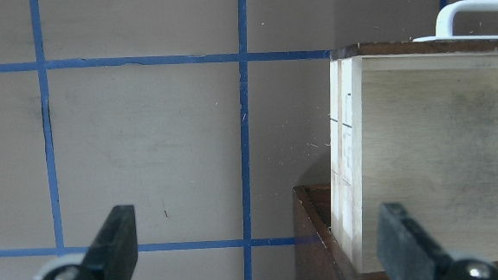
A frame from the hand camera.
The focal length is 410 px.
shift to point the jaws at the white bar handle at pixel (x=444, y=20) (millimetres) = 165 right, 74 up
gripper advance to level with the white bar handle at pixel (x=444, y=20) (millimetres) = 202
